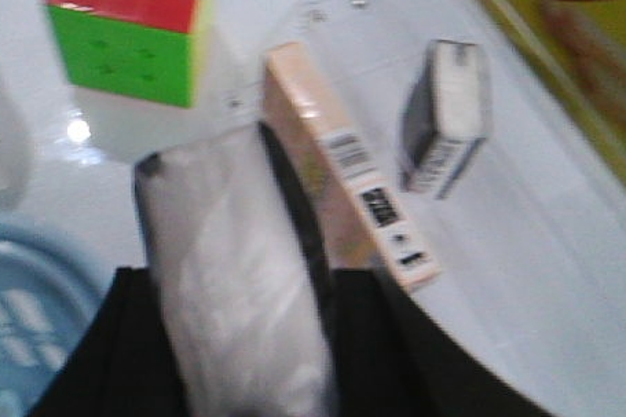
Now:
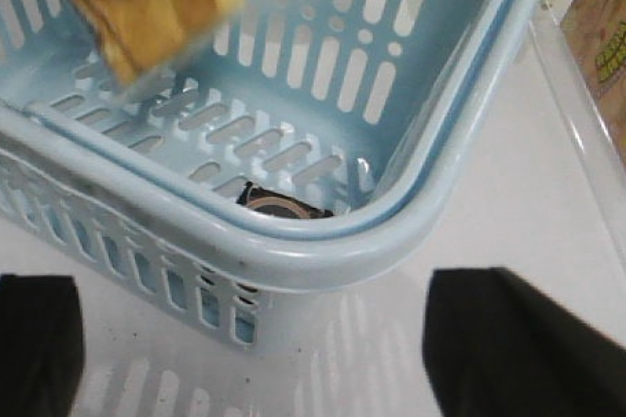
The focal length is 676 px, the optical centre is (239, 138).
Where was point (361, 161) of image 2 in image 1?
hidden
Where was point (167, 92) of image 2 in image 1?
out of view
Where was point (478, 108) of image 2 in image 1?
out of view
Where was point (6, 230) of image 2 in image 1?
out of view
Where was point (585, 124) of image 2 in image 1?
hidden
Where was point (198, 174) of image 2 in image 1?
out of view
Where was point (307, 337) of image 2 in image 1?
out of view
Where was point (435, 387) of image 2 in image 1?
on the gripper
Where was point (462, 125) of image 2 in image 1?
out of view
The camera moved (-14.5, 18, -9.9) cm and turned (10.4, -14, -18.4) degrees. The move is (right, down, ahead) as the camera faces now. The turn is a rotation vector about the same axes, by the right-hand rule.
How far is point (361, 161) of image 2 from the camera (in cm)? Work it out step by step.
Same point in image 1: hidden, so can't triangulate
Depth by eye ≈ 45.4 cm
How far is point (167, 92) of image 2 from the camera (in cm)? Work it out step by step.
Same point in image 1: out of view, so can't triangulate
Depth by eye ≈ 48.2 cm
